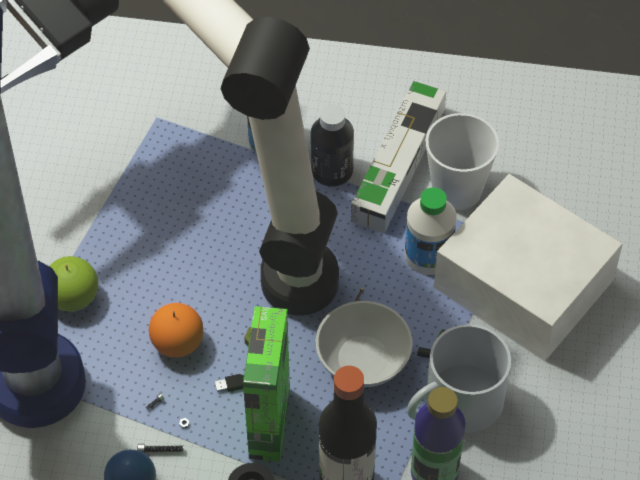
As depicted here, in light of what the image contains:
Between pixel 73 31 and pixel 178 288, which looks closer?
pixel 73 31

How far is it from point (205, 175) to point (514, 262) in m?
0.413

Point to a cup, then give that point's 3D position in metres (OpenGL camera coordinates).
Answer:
(461, 151), at (0.173, 0.108, -2.136)

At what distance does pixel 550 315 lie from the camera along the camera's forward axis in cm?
195.4

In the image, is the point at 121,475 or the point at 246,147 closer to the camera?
the point at 121,475

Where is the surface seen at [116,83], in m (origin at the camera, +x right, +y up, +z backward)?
(-0.261, 0.201, -2.244)

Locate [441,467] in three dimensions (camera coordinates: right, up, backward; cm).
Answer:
(13.0, -24.3, -186.7)

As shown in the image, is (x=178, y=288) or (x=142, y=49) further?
(x=142, y=49)

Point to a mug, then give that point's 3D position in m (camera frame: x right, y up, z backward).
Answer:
(469, 371), at (0.171, -0.150, -1.999)

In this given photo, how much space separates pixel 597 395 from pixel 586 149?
0.350 meters

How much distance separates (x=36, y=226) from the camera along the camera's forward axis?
83.44 inches

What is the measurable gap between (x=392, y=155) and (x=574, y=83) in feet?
0.922

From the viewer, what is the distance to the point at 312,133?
2.097m

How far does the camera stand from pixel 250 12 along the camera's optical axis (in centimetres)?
315.0

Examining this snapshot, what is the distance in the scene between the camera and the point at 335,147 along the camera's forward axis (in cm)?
208.7

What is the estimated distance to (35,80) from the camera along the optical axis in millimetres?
2247

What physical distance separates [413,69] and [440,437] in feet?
2.001

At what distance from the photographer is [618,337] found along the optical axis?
2.030 m

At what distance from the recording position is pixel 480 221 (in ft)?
6.646
